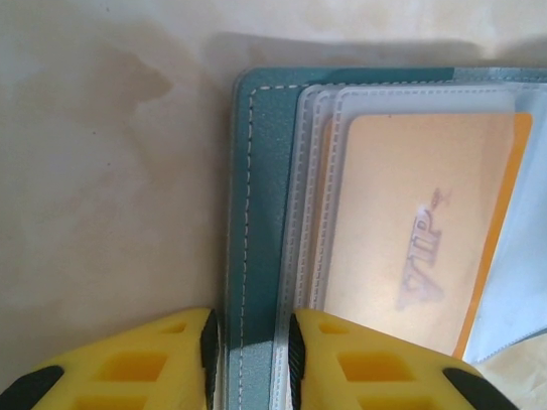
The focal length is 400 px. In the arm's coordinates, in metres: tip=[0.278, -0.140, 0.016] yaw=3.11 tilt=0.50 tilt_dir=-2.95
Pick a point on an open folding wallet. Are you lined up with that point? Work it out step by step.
Open folding wallet: at (262, 198)
Going straight down, the gripper lands at: (253, 326)
Error right in the image ≈ 0.002 m
Error up in the image ≈ 0.032 m
Image right, in the arm's axes = (cos(yaw), sin(yaw)) = (cos(3.11), sin(3.11)) = (-1.000, 0.032)
Image up, in the arm's axes = (-sin(yaw), cos(yaw)) = (-0.032, -1.000)
Move = error right × image right + error up × image up = 0.002 × (-1.000, 0.032) + 0.032 × (-0.032, -1.000) = (-0.003, -0.032) m
Goal = tip + move = (0.278, -0.140) + (-0.003, -0.032) = (0.275, -0.172) m
Distance to move = √((-0.003)² + (-0.032)²) = 0.032 m
Lined up (within 0.02 m)? 0.032 ≥ 0.02, so no
